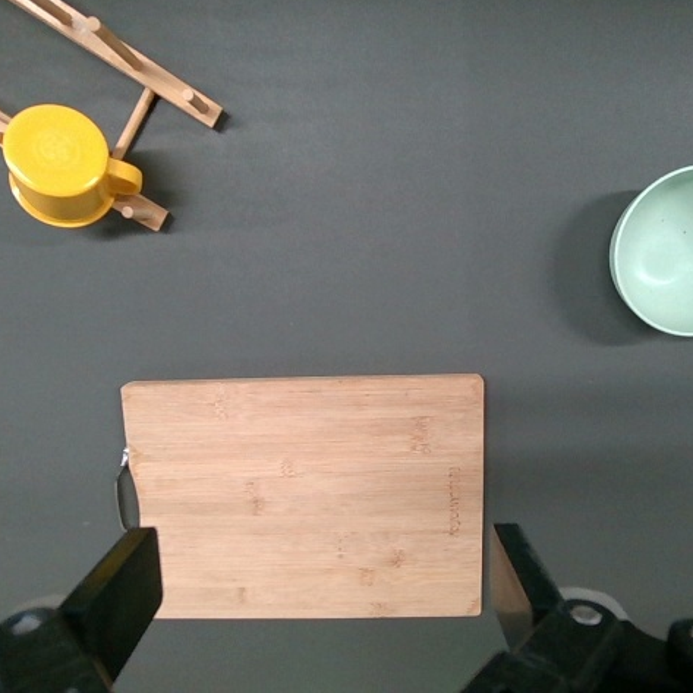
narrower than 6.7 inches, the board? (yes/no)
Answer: no
